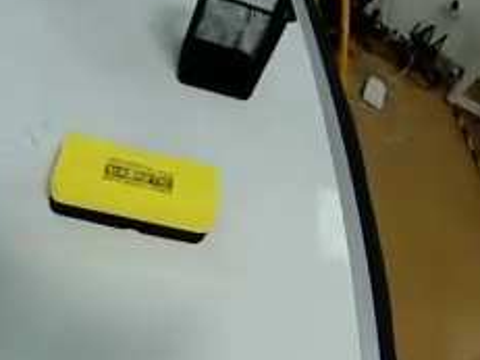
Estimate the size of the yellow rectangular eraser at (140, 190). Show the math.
True span ≈ 10.9 cm
Edge pixels: (55, 170), (217, 209)
Span in pixels = √((217 − 55)² + (209 − 170)²) = 167 px
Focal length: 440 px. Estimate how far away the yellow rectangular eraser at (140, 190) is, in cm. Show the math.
Depth = focal length × true span ÷ span in pixels = 440 × 10.9 ÷ 167 = 28.7 cm
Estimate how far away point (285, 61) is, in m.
0.463
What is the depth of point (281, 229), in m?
0.328
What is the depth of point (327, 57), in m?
0.499
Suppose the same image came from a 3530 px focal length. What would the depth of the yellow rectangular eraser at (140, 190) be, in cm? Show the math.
Depth = focal length × true span ÷ span in pixels = 3530 × 10.9 ÷ 167 = 230.4 cm
